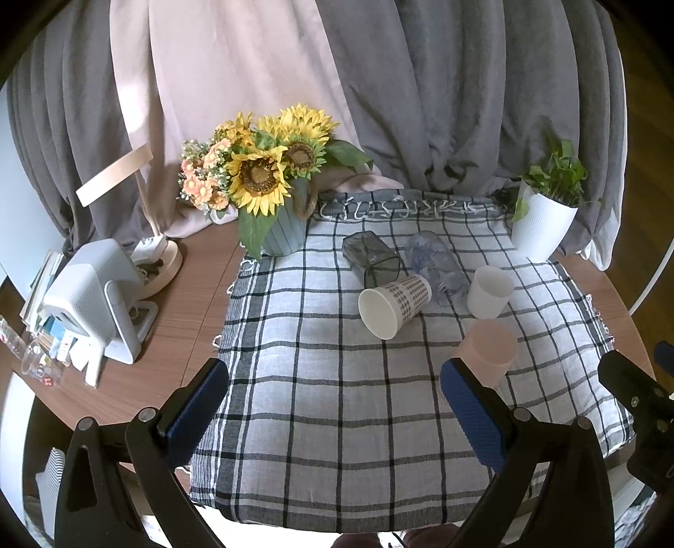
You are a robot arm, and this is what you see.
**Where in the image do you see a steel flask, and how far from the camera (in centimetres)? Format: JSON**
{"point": null, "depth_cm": null}

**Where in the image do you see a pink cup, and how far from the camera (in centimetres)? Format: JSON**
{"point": [491, 350], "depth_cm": 21.0}

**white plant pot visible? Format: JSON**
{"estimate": true}

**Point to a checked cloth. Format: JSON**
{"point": [320, 380]}

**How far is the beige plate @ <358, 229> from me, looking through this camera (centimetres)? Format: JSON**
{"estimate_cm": null}

